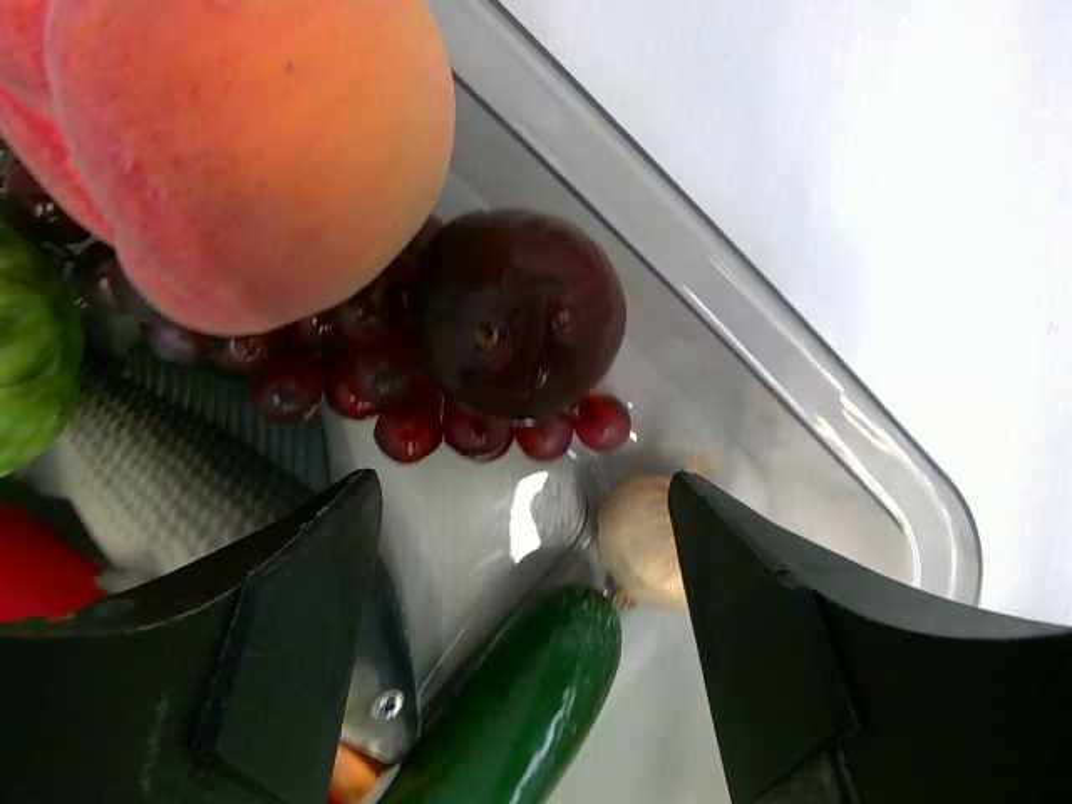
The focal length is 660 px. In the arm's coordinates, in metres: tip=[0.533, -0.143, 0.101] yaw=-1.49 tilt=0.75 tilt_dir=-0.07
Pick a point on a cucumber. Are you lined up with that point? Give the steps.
Cucumber: pixel (511, 729)
Where the gripper would land if lowered vertically: (506, 448)
Gap right in the image ≈ 0.003 m
Gap up in the image ≈ -0.092 m
Image right, in the arm's axes = (cos(yaw), sin(yaw)) = (cos(-1.49), sin(-1.49)) = (0.081, -0.997)
Image up, in the arm's axes = (-sin(yaw), cos(yaw)) = (0.997, 0.081)
Move = gap right × image right + gap up × image up = 0.003 × (0.081, -0.997) + (-0.092) × (0.997, 0.081) = (-0.091, -0.010) m
Target = tip + move = (0.533, -0.143) + (-0.091, -0.010) = (0.442, -0.153) m
Distance to move = √((-0.091)² + (-0.010)²) = 0.092 m
Lined up (within 0.02 m)? 0.092 ≥ 0.02, so no
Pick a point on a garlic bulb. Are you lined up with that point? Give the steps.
Garlic bulb: pixel (633, 531)
Where the gripper would land if lowered vertically: (506, 448)
Gap right in the image ≈ 0.041 m
Gap up in the image ≈ -0.027 m
Image right, in the arm's axes = (cos(yaw), sin(yaw)) = (cos(-1.49), sin(-1.49)) = (0.081, -0.997)
Image up, in the arm's axes = (-sin(yaw), cos(yaw)) = (0.997, 0.081)
Move = gap right × image right + gap up × image up = 0.041 × (0.081, -0.997) + (-0.027) × (0.997, 0.081) = (-0.024, -0.043) m
Target = tip + move = (0.533, -0.143) + (-0.024, -0.043) = (0.509, -0.186) m
Distance to move = √((-0.024)² + (-0.043)²) = 0.049 m
Lined up (within 0.02 m)? 0.049 ≥ 0.02, so no
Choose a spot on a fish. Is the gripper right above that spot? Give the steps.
Fish: pixel (170, 468)
Where the gripper would land if lowered vertically: (506, 448)
Gap right in the image ≈ -0.100 m
Gap up in the image ≈ -0.006 m
Image right, in the arm's axes = (cos(yaw), sin(yaw)) = (cos(-1.49), sin(-1.49)) = (0.081, -0.997)
Image up, in the arm's axes = (-sin(yaw), cos(yaw)) = (0.997, 0.081)
Move = gap right × image right + gap up × image up = -0.100 × (0.081, -0.997) + (-0.006) × (0.997, 0.081) = (-0.014, 0.099) m
Target = tip + move = (0.533, -0.143) + (-0.014, 0.099) = (0.519, -0.044) m
Distance to move = √((-0.014)² + 0.099²) = 0.100 m
Lined up (within 0.02 m)? 0.100 ≥ 0.02, so no
